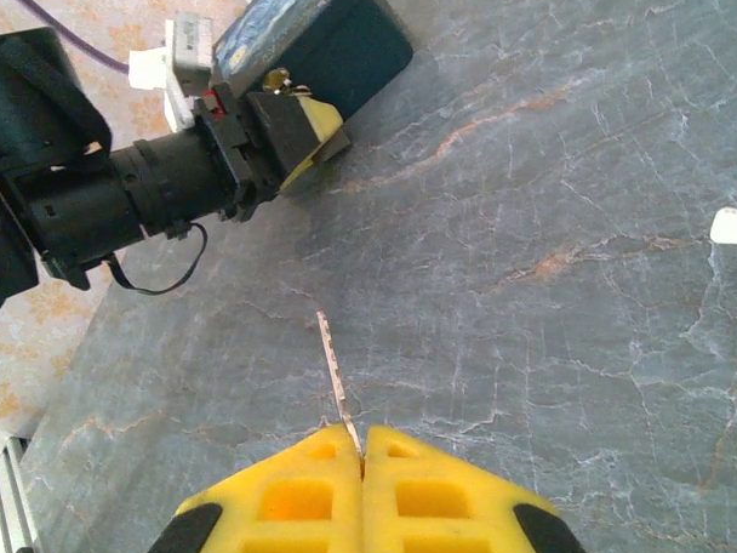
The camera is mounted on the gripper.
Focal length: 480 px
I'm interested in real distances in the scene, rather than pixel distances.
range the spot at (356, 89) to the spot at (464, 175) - 13.4 cm
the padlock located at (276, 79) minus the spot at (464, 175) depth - 5.0 cm
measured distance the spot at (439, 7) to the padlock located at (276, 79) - 13.9 cm
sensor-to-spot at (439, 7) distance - 35.7 cm
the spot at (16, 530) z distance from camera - 49.3 cm
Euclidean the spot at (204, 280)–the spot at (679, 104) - 37.4 cm
